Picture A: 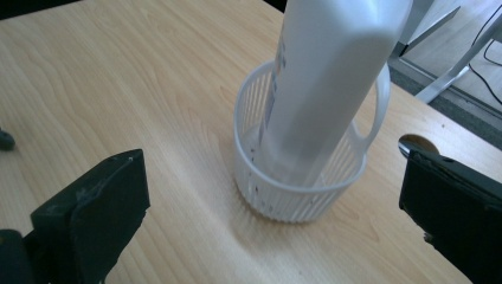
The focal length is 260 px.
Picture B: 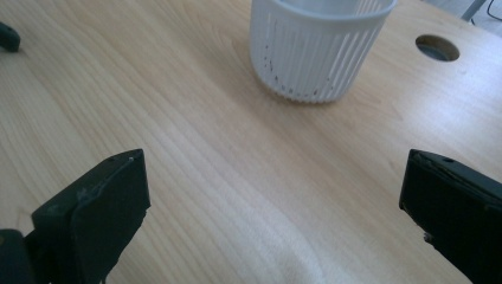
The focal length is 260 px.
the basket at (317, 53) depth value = 7.3 in
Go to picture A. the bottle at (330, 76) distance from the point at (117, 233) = 4.1 in
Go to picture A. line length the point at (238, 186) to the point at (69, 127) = 8.3 in
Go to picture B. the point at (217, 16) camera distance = 12.2 in
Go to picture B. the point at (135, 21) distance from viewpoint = 11.6 in
